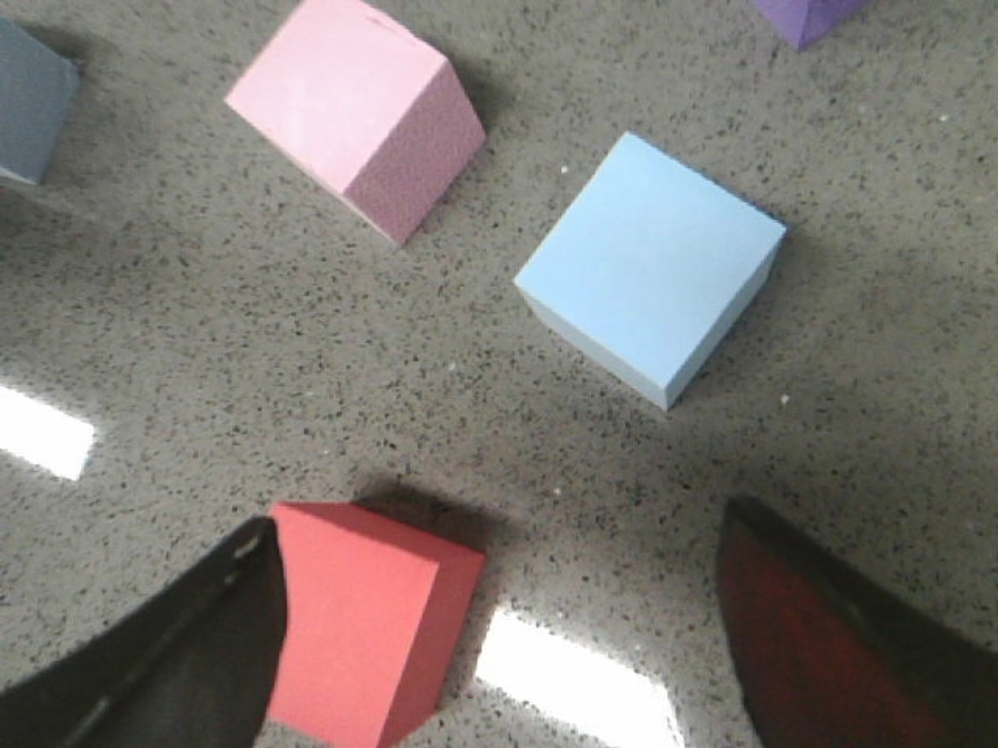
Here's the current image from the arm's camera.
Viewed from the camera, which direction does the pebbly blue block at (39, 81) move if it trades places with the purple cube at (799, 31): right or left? Right.
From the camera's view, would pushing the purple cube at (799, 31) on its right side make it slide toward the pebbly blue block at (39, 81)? Yes.
